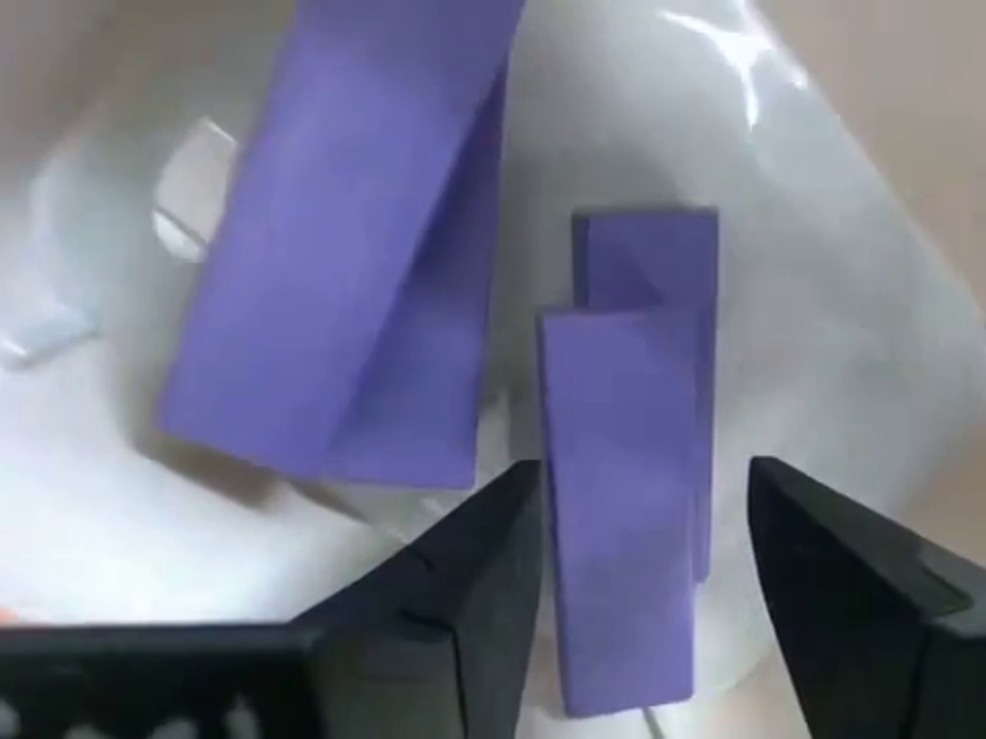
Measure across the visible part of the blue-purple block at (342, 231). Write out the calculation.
Actual size ≈ 3.8 cm
Opposite edges: (225, 219), (491, 247)
Apparent size = √((491 - 225)² + (247 - 219)²) = 267 px
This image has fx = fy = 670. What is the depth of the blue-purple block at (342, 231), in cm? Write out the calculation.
Depth = focal length × actual size / apparent size = 670 × 3.8 / 267 = 9.5 cm
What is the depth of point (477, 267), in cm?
10.9
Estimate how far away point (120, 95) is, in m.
0.108
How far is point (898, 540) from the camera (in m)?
0.075
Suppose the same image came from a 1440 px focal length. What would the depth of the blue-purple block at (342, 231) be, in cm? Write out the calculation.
Depth = focal length × actual size / apparent size = 1440 × 3.8 / 267 = 20.5 cm
